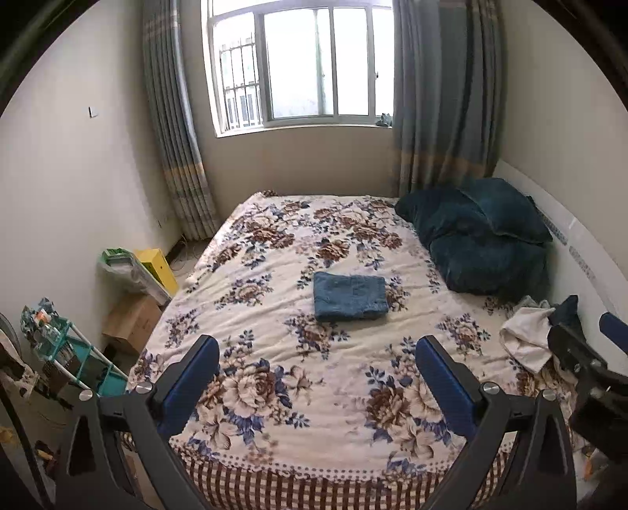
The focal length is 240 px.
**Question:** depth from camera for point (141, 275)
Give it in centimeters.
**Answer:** ~127.9 centimeters

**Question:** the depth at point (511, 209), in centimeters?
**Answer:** ~84.8 centimeters

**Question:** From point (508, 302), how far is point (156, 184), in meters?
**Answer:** ~2.575 meters

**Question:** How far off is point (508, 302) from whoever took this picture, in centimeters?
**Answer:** ~85.8 centimeters

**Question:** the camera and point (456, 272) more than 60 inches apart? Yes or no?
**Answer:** no

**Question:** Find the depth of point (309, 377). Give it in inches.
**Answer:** ~27.7 inches

